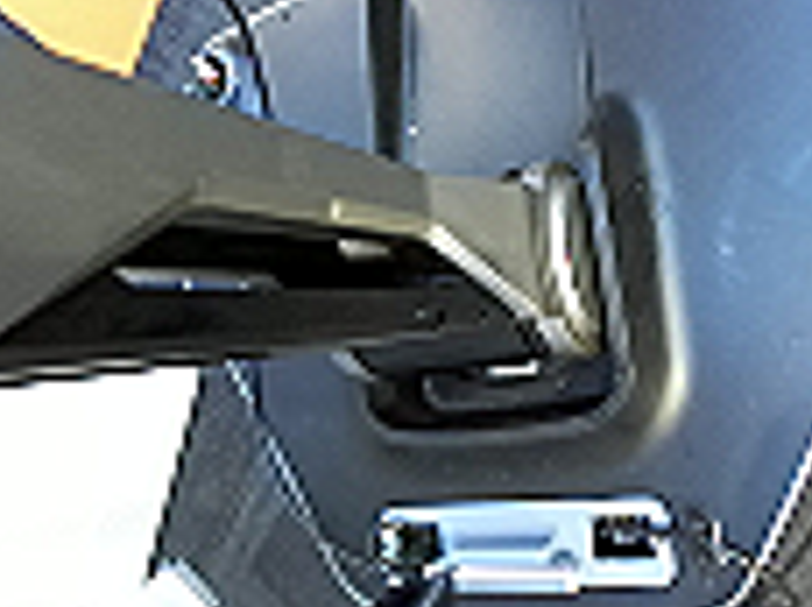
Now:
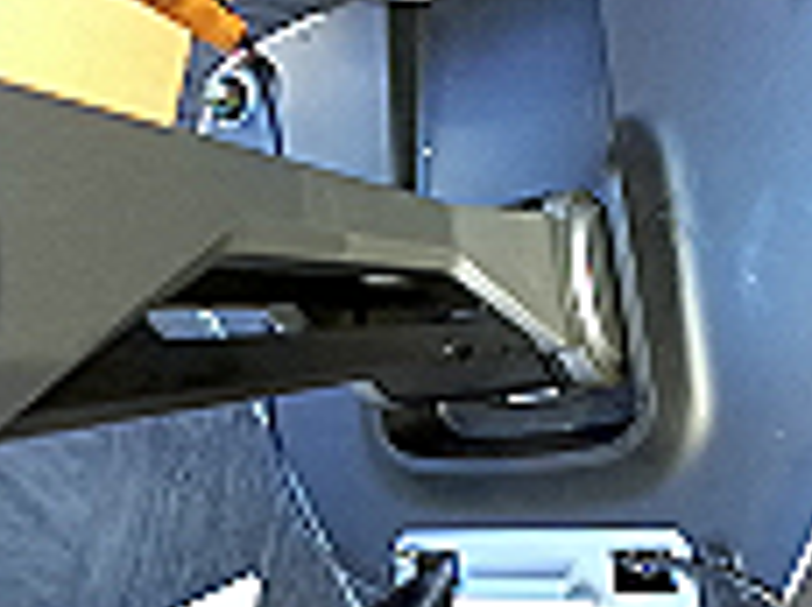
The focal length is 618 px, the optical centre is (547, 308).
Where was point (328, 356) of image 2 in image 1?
moved
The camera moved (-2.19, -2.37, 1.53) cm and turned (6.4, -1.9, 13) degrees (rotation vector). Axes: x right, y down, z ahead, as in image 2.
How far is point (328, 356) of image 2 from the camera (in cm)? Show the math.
Same point in image 1: it moved, so can't triangulate
Depth by eye ≈ 21.2 cm
